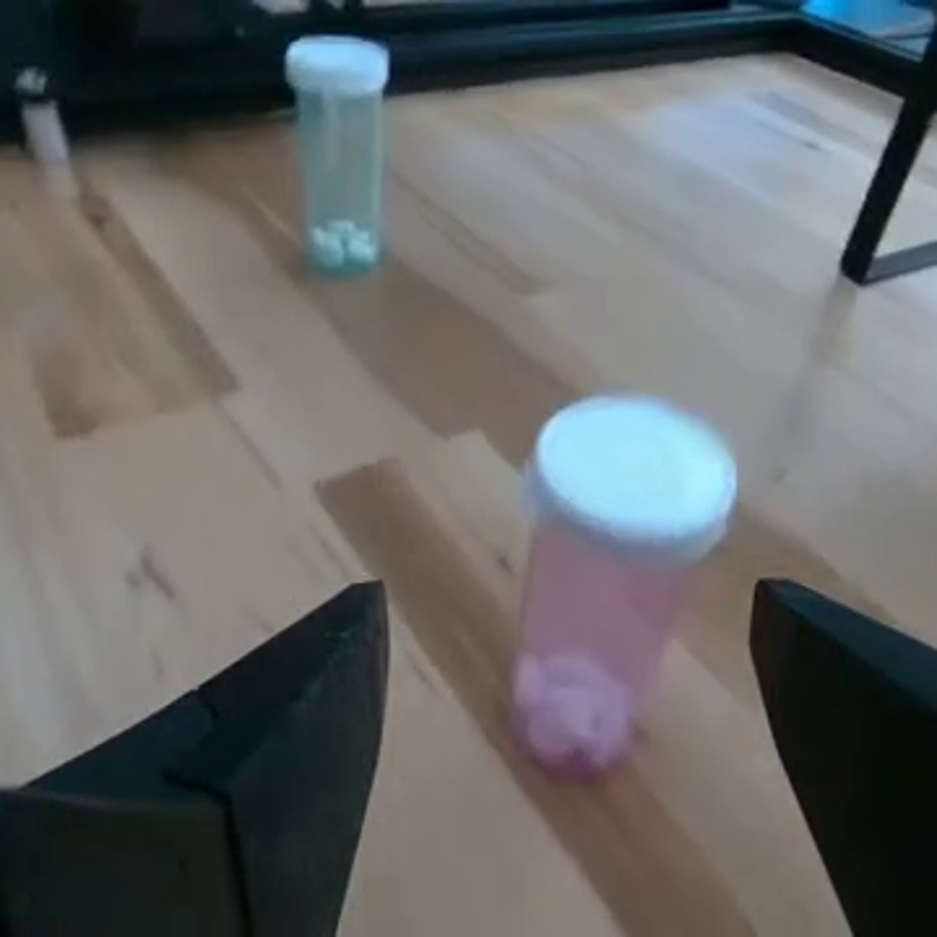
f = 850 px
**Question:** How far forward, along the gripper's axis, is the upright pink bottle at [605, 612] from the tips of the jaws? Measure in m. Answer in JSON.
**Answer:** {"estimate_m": 0.005}

